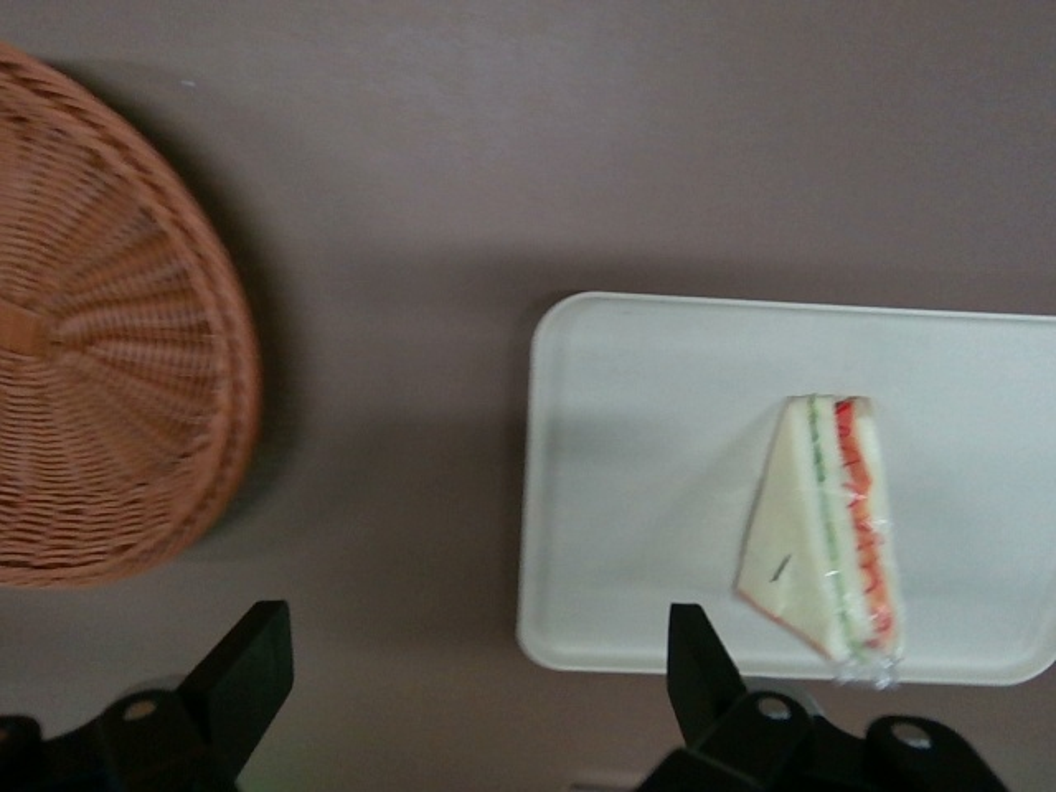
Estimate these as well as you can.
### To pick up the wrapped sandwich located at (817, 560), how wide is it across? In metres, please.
0.088 m

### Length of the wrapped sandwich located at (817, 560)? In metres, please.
0.142 m

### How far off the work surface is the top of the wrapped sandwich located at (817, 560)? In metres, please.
0.106 m

